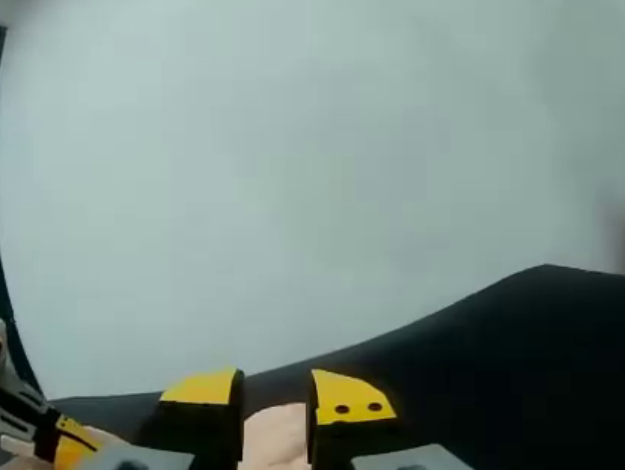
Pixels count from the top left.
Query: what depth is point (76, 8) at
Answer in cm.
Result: 56.8 centimetres
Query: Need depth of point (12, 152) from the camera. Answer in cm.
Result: 61.9 centimetres
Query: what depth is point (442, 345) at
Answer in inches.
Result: 12.5 inches
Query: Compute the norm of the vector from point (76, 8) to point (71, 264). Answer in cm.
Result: 77.5 centimetres
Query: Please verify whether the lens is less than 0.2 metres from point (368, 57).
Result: no
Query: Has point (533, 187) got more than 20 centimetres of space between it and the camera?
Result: yes
